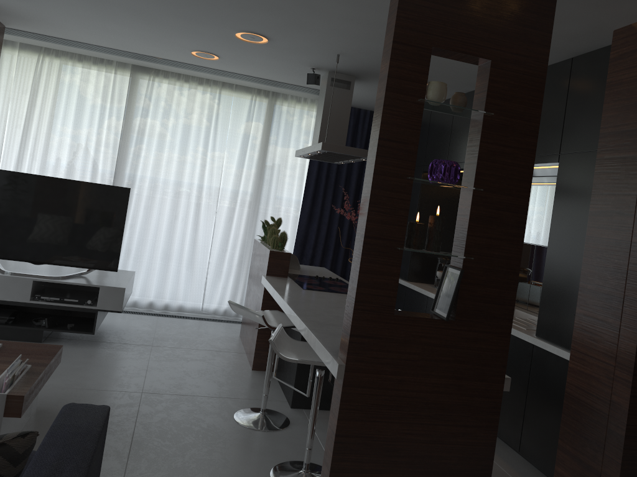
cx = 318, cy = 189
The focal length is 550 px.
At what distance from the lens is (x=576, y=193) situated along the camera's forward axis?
10.7 ft

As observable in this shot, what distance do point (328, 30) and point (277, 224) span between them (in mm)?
1910

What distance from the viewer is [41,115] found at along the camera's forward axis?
5636 mm

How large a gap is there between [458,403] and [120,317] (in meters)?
4.03

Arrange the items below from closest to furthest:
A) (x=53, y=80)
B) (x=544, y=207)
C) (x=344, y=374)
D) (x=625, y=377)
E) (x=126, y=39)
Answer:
(x=344, y=374)
(x=625, y=377)
(x=544, y=207)
(x=126, y=39)
(x=53, y=80)

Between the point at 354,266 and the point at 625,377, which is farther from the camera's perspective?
the point at 625,377

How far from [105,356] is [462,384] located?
2932 millimetres

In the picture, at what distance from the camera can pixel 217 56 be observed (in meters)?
4.84

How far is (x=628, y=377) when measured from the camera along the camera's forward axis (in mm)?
2546

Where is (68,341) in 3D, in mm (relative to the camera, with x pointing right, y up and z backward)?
(-2001, -1223, -4402)

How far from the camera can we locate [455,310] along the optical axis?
2.32 metres

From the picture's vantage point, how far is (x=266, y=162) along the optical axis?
6176mm

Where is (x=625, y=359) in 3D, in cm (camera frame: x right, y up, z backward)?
(144, -80, -258)

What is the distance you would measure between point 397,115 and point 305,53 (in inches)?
89.9

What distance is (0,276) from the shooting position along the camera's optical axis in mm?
4147

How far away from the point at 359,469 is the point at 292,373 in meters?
1.62

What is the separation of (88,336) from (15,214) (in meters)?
1.17

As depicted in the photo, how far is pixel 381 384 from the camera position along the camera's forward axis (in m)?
2.24

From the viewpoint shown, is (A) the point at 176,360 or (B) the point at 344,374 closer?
(B) the point at 344,374

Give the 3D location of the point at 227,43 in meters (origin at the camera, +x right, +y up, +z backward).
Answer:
(-0.73, 1.17, -4.40)

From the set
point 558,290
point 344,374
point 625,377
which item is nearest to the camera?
point 344,374

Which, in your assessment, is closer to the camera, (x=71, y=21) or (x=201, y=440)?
(x=201, y=440)

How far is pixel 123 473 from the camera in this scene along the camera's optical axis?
2.57m
